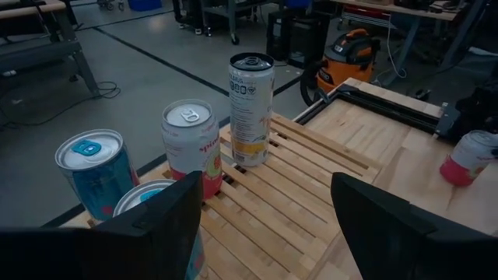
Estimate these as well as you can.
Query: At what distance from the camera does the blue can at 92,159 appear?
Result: About 20.2 cm.
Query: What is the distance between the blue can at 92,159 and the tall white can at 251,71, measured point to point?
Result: About 18.1 cm.
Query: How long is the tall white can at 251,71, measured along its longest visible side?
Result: About 15.8 cm.
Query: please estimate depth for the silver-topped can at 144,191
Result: About 17.9 cm.
